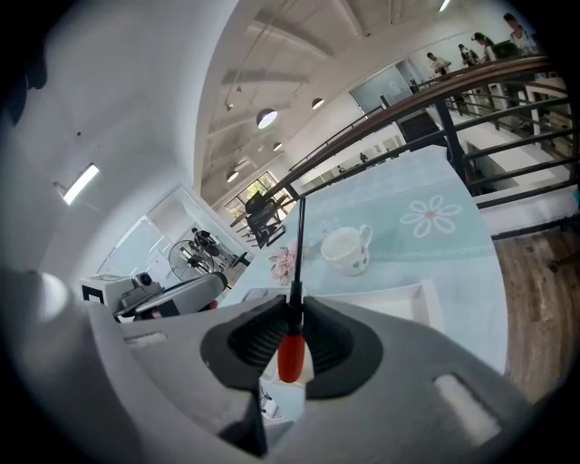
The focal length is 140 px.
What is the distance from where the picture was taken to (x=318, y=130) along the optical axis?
538.2 cm

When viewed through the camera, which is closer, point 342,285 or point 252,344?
point 252,344

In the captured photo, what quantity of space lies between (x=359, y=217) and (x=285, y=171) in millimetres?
6485

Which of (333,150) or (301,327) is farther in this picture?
(333,150)

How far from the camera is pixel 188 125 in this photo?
1277 mm

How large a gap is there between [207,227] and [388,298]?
375.2 centimetres

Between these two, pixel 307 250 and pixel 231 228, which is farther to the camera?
pixel 231 228

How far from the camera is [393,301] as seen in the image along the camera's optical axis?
0.640 ft

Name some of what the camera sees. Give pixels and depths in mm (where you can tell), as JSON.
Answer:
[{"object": "cup", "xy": [346, 250]}, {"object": "screwdriver", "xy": [291, 354], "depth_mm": 98}, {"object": "box", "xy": [399, 304], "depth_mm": 186}]

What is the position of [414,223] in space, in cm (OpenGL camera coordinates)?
(31.0, 1.2, -28.3)

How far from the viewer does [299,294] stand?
0.349ft

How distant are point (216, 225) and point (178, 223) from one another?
0.93m

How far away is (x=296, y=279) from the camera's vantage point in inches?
4.32

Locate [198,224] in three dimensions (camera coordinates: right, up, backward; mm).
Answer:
(-2332, 97, -2986)

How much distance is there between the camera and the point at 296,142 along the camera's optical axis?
19.258 feet

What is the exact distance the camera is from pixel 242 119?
343.7cm

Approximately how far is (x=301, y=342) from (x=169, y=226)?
3637mm

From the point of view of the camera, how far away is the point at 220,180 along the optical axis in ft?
15.97
